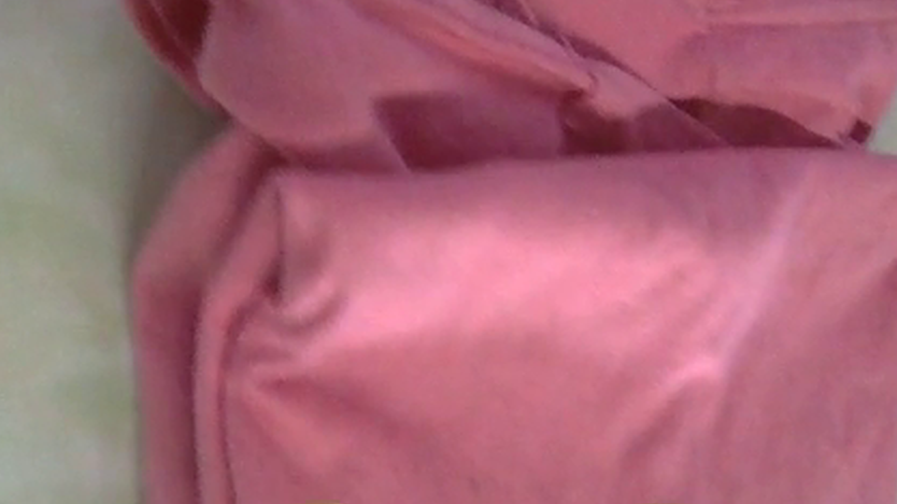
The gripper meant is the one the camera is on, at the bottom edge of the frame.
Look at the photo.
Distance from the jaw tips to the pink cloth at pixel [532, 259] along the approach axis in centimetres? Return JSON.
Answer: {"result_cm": 7.0}
